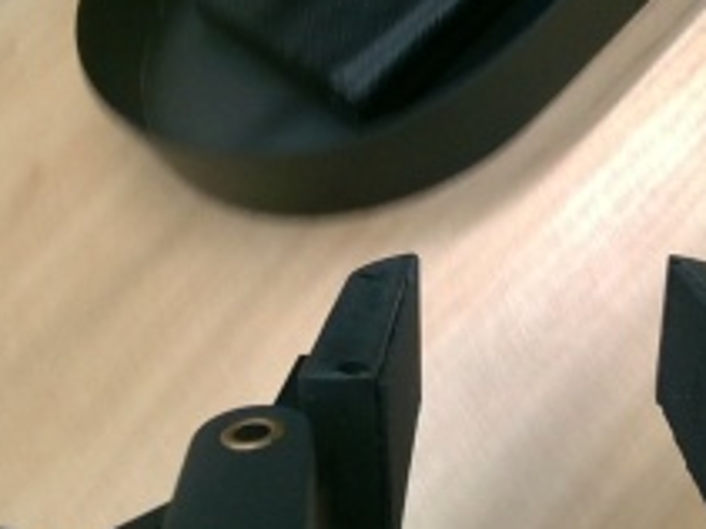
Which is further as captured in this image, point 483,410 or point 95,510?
point 95,510

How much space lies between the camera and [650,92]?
18.1cm

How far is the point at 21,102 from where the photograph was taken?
0.895 feet

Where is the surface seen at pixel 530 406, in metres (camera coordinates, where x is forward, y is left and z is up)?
(0.156, -0.039, -0.031)

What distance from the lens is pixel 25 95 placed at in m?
0.274

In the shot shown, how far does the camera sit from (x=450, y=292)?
0.579ft

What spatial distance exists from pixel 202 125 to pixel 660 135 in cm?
13.7

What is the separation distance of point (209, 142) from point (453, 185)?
0.265ft

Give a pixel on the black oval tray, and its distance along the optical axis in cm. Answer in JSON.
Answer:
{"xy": [316, 155], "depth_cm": 17.4}

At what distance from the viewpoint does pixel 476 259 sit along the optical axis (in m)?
0.178

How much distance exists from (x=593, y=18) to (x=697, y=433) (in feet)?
0.421

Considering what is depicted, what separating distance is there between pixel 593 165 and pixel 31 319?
162mm

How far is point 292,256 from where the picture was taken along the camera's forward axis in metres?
0.199

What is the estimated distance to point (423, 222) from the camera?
0.189 metres

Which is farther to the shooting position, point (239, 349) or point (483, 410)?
point (239, 349)

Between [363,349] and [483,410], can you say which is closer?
[363,349]

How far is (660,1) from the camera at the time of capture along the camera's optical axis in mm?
193

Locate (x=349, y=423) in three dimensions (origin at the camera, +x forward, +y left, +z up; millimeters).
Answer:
(75, 0, -16)
